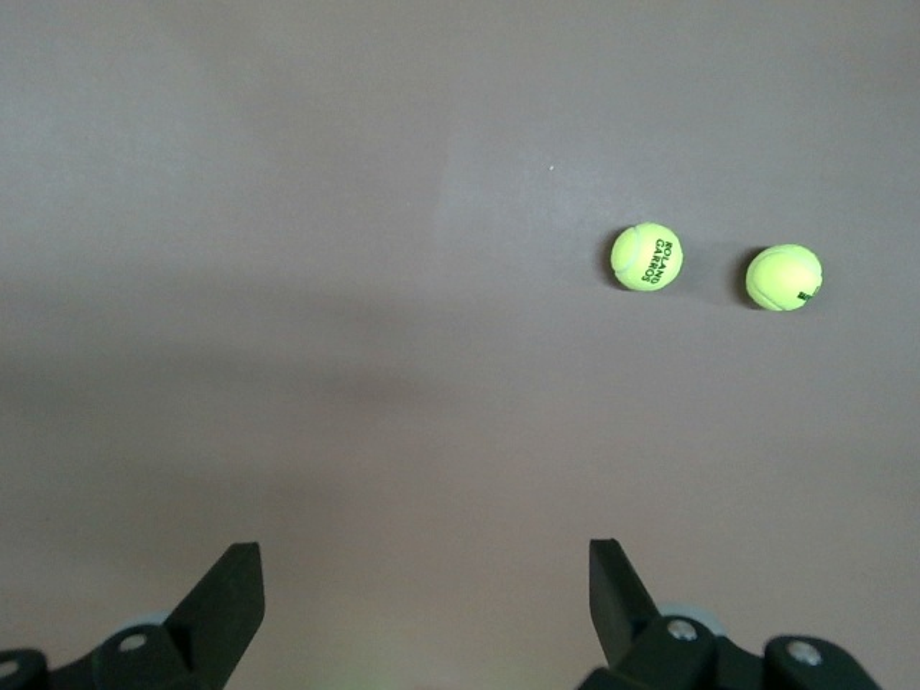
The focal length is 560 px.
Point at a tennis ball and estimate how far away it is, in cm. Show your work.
Position in the image: (647, 258)
Edge pixels: (611, 257), (682, 257)
Span in the image = 682 - 611 = 71 px
True span ≈ 6.8 cm
Distance = focal length · true span / span in the image = 560 · 6.8 / 71 = 53.6 cm
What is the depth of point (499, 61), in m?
0.567
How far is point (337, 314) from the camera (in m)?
0.614
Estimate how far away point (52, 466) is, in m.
0.653
